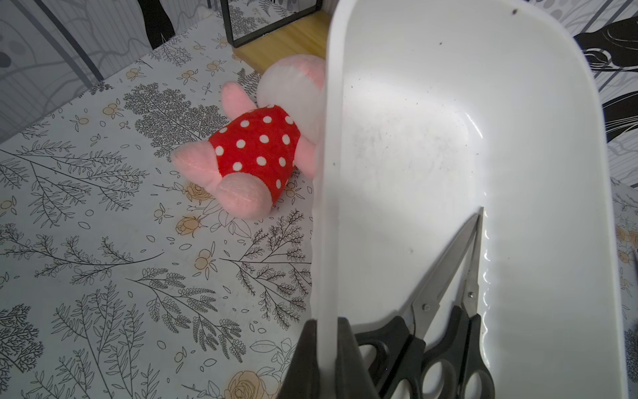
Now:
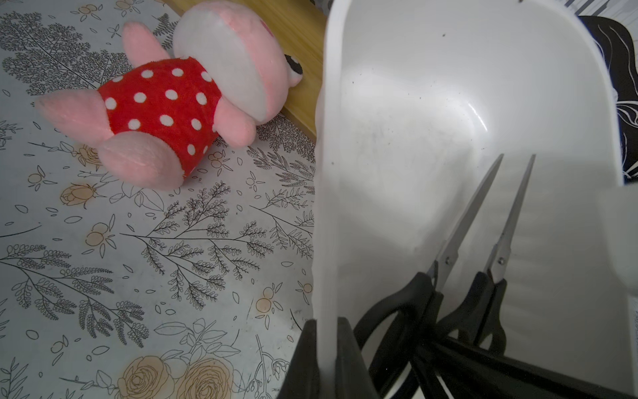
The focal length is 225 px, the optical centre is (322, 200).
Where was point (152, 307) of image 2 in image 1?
[247, 325]
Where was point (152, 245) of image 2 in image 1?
[244, 268]
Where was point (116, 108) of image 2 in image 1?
[223, 154]
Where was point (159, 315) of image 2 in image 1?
[252, 332]
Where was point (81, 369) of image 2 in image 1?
[197, 379]
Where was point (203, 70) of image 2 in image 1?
[286, 115]
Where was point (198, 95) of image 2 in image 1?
[284, 136]
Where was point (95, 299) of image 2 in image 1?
[204, 316]
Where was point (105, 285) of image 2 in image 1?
[210, 304]
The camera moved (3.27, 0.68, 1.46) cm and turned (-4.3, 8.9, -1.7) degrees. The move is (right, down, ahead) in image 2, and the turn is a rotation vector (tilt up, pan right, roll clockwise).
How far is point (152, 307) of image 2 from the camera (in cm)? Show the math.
In image 1: (247, 325)
Lens distortion: small, but non-square pixels can throw off triangulation
Depth ≈ 16.6 cm
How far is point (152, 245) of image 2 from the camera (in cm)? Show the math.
In image 1: (244, 268)
Lens distortion: small
Without the rotation = (244, 268) rotated by (4.3, -8.9, 1.7) degrees = (202, 251)
Disparity in x = 202 - 152 = 50 px
Pixels from centre = 202 - 322 = -120 px
Depth = (focal length * move right - pixels from centre * move ahead) / disparity = (225 * 3.27 - (-120) * 1.46) / 50 = (735.75 - (-175.2)) / 50 = 910.95 / 50 = 18.2 cm
